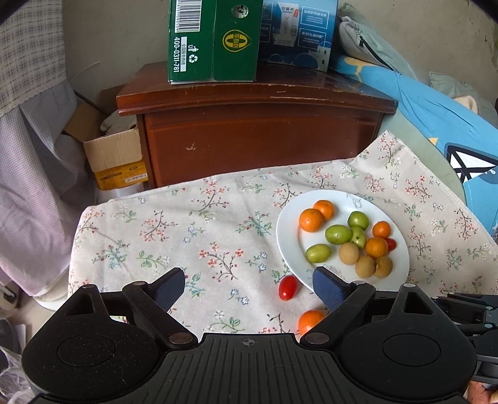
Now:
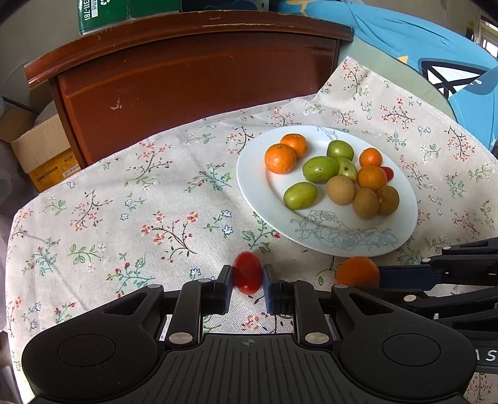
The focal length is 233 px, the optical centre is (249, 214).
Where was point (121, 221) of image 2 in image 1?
[184, 242]
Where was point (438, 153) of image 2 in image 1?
[445, 229]
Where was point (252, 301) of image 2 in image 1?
[268, 318]
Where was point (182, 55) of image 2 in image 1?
[250, 117]
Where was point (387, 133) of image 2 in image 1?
[407, 204]
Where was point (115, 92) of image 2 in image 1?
[191, 136]
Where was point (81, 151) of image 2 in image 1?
[153, 173]
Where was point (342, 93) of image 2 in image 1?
[377, 161]
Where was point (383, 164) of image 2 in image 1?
[390, 235]
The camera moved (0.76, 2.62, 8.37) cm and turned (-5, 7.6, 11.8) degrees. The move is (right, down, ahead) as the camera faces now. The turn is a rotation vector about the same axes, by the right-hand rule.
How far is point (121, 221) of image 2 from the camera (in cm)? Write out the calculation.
Match in image 1: (184, 242)
Lens distortion: too large to triangulate
Depth: about 20.2 cm
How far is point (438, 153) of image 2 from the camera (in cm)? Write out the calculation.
Match in image 1: (445, 229)
Lens distortion: too large to triangulate
Depth: about 26.6 cm
